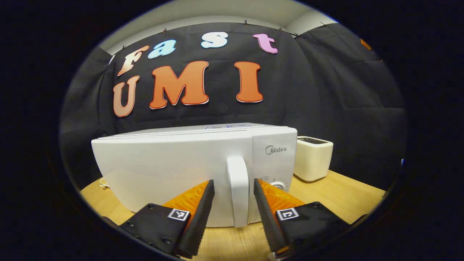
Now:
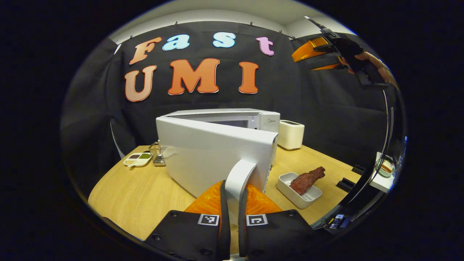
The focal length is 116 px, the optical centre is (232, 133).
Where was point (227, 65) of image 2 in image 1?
[219, 68]
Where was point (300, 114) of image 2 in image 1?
[321, 125]
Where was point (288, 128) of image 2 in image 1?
[309, 150]
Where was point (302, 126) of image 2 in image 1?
[330, 144]
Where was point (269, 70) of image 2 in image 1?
[274, 71]
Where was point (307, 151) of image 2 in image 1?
[336, 181]
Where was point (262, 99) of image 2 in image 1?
[269, 108]
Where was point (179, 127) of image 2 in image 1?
moved
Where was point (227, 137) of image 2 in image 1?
moved
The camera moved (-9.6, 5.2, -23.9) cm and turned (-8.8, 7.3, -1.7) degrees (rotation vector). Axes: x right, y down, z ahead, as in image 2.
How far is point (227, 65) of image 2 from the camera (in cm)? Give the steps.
Match in image 1: (219, 68)
Lens distortion: too large to triangulate
Depth ≈ 73.6 cm
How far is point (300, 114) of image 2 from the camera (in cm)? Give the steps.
Match in image 1: (321, 125)
Lens distortion: too large to triangulate
Depth ≈ 100.9 cm
